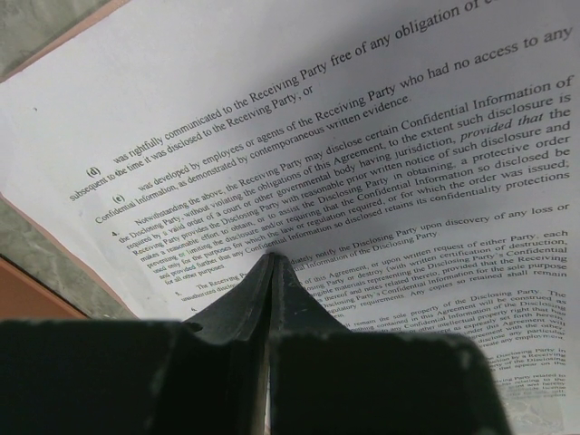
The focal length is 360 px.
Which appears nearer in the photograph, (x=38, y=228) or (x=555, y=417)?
(x=38, y=228)

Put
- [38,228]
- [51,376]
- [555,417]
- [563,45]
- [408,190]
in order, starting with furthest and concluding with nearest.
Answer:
[555,417] > [38,228] > [408,190] > [563,45] > [51,376]

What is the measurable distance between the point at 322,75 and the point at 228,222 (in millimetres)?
66

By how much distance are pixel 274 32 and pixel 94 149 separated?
0.07 metres

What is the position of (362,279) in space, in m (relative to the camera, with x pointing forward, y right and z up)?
(0.150, 0.031, -0.025)

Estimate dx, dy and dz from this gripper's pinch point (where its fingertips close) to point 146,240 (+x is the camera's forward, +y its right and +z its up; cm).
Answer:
(0.0, -5.4, 0.9)

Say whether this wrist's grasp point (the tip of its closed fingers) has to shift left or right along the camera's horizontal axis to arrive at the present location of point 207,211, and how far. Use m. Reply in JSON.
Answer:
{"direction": "left", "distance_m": 0.025}

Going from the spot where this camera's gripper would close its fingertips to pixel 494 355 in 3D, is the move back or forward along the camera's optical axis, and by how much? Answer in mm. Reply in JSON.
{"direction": "forward", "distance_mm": 25}

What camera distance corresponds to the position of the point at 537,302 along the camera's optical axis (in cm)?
14.8

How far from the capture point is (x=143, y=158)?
0.409 feet

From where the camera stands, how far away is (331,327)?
3.01 inches

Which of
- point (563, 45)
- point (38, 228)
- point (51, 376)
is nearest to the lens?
point (51, 376)

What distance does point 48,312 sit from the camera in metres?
0.18

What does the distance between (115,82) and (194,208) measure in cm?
5.0

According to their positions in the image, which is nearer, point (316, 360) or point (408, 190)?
point (316, 360)

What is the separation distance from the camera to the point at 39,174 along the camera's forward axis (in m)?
0.13

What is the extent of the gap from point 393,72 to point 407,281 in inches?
3.38

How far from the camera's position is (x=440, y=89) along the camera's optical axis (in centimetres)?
9.9

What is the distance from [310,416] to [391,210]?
10.6cm

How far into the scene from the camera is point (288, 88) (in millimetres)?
104

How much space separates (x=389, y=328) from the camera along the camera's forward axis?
0.555ft

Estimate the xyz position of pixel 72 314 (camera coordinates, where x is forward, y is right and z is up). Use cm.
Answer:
(18.6, -11.4, -5.0)

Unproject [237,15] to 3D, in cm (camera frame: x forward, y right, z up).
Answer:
(9.5, -1.4, 5.5)

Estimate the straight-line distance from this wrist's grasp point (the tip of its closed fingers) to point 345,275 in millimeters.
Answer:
31

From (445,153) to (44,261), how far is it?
7.05 inches

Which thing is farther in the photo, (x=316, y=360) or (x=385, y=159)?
(x=385, y=159)

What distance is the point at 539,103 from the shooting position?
0.10 meters
